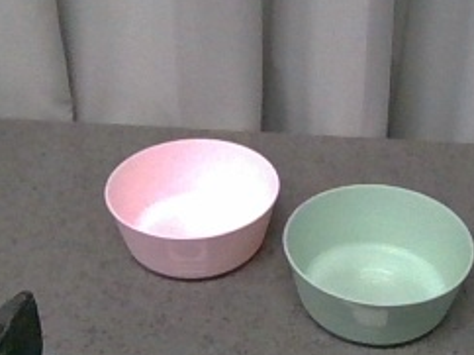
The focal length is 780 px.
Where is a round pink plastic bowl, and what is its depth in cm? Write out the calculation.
Pixel: (190, 202)
Edge pixels: (108, 208), (271, 208)
Size in the image = 271 - 108 = 163 px
Real size ~ 11.3 cm
Distance from the camera = focal length * real size / size in the image = 780 * 11.3 / 163 = 54.1 cm
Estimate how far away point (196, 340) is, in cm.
47.6
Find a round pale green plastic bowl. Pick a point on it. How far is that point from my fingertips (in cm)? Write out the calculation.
Where the fingertips would meet: pixel (342, 314), depth ~ 10.0 cm
Round pale green plastic bowl: pixel (379, 255), depth ~ 53.7 cm
Ahead = object depth - fingertip depth = 53.7 - 10.0 = 43.7 cm
Right of the fingertips ~ 5.9 cm
Down from the fingertips ~ 5.8 cm
Straight-line distance = sqrt(ahead**2 + right**2 + down**2) = sqrt(43.7**2 + 5.9**2 + 5.8**2) = 44.5 cm
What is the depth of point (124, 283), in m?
0.52
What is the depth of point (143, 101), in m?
0.70
